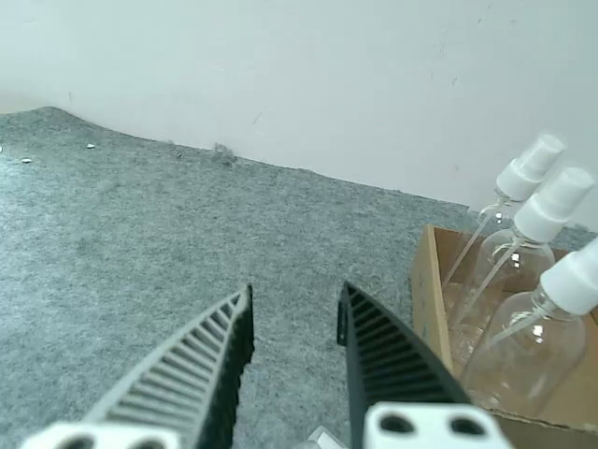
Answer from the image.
Query: Tell me the distance from the viewpoint to the surface at (385,89).
Result: Approximately 21 inches.
Query: Find the distance between the surface at (58,297) and the camera.
Result: Approximately 14 inches.
Query: Length of the straight line joining the surface at (25,352) and the surface at (157,383)?
Result: Approximately 12 inches.
Query: What's the camera-distance offset of the surface at (383,246) beyond the surface at (25,352)?
Result: Approximately 6 inches.
Query: Give me the depth of the surface at (157,383).
Result: Approximately 3 inches.
Query: What's the 3D distance the surface at (58,297) to the surface at (385,89)?
Result: Approximately 17 inches.
Query: How much is the distance from the surface at (383,246) to the surface at (261,184)?
Result: Approximately 7 inches.
Query: Which has the lower depth value, the surface at (261,184) or the surface at (591,408)?
Result: The surface at (591,408).
